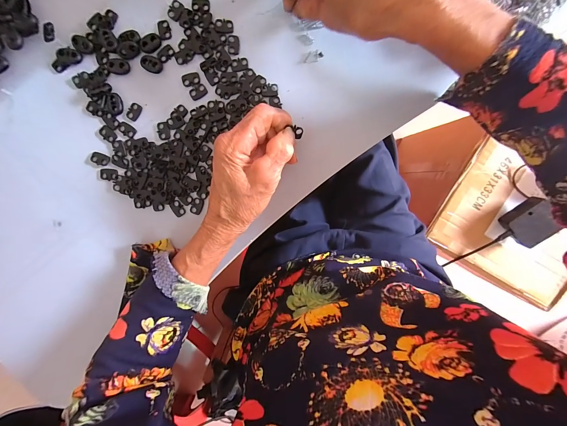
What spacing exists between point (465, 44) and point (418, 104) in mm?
92

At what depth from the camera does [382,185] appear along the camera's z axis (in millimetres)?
411

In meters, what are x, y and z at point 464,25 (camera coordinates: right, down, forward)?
(0.116, -0.119, 0.161)

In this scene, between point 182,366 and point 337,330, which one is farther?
point 182,366

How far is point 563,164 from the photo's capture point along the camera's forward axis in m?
0.184

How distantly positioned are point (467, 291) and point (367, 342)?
761 mm

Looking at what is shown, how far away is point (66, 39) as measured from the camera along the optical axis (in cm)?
25.4

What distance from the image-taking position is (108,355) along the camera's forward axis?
23.2 cm

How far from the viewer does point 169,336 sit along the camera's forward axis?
24.6 cm

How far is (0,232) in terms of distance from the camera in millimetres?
273

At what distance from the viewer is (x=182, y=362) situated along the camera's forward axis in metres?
1.157

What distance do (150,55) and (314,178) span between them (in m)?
0.213

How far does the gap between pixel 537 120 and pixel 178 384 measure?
1.430 metres

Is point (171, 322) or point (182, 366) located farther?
point (182, 366)

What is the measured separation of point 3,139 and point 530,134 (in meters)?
0.492

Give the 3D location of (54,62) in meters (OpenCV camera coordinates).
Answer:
(-0.235, -0.155, 0.258)

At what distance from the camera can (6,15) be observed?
246mm

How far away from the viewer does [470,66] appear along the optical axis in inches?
6.89

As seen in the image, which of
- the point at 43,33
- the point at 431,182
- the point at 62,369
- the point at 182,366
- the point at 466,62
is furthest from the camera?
the point at 182,366

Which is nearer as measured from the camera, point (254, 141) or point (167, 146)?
point (254, 141)

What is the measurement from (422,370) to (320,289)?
14.8 cm

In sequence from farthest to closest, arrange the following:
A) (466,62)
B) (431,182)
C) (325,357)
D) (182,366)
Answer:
(182,366) > (431,182) > (325,357) > (466,62)

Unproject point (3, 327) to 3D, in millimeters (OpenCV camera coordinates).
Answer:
(-316, 129, 284)
